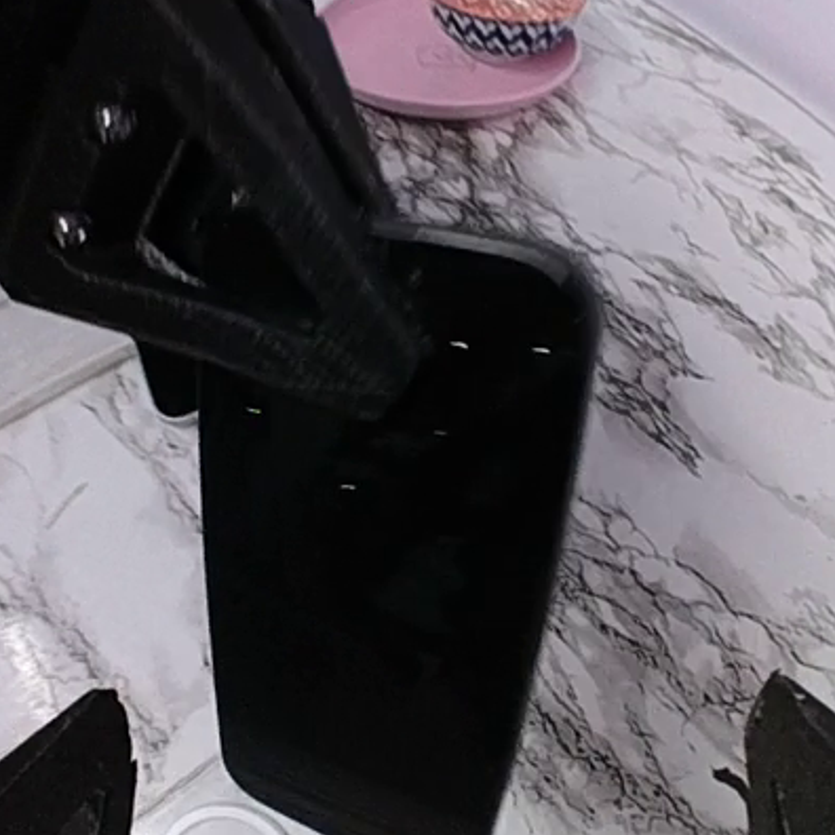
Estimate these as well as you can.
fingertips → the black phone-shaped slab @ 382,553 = 36 millimeters
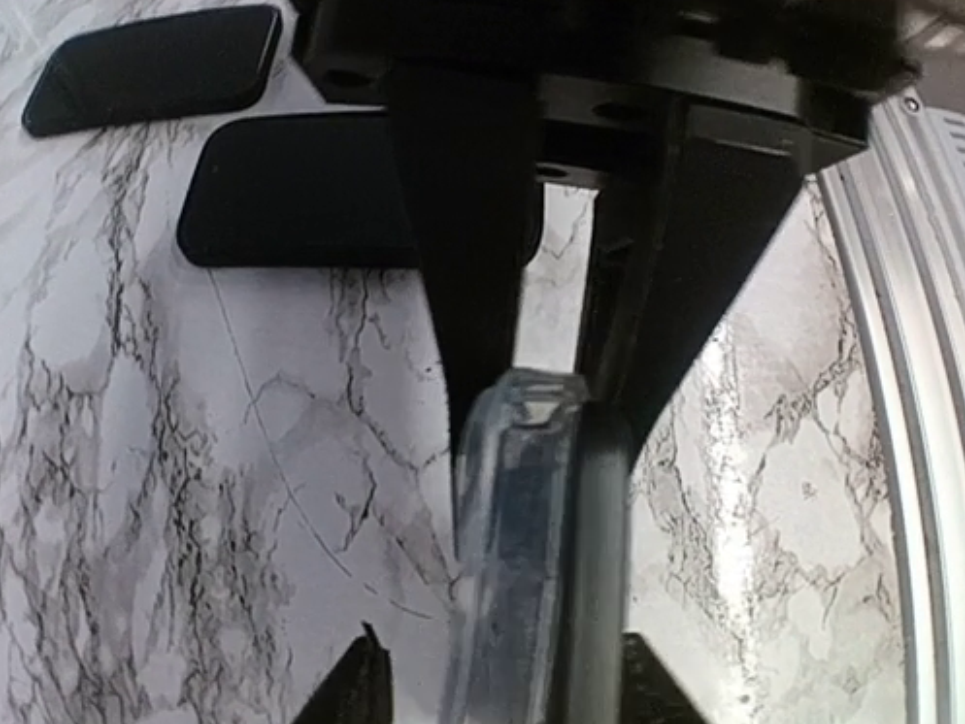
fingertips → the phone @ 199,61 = 319 millimeters
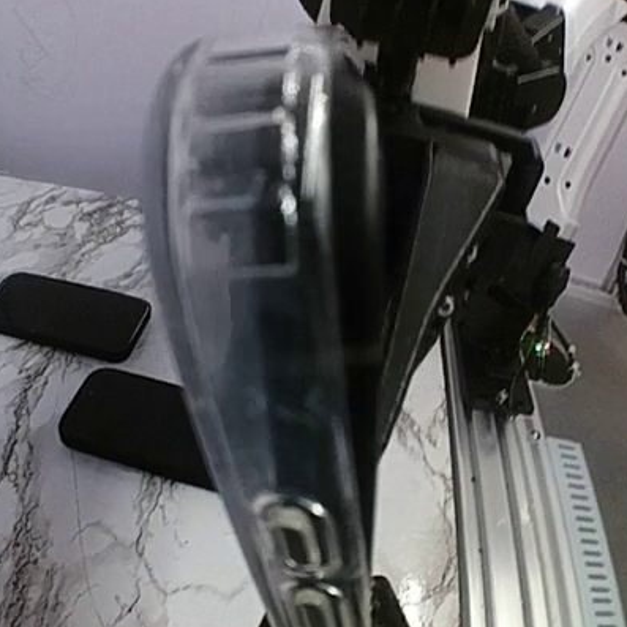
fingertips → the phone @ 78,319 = 389 millimeters
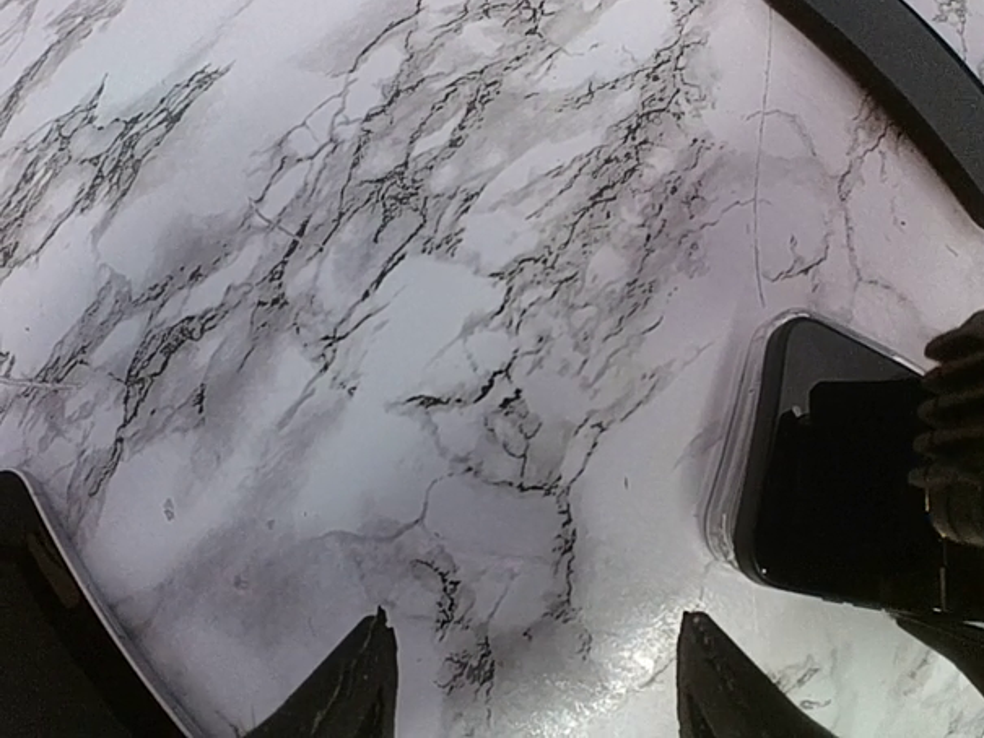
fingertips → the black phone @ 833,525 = 81 millimeters
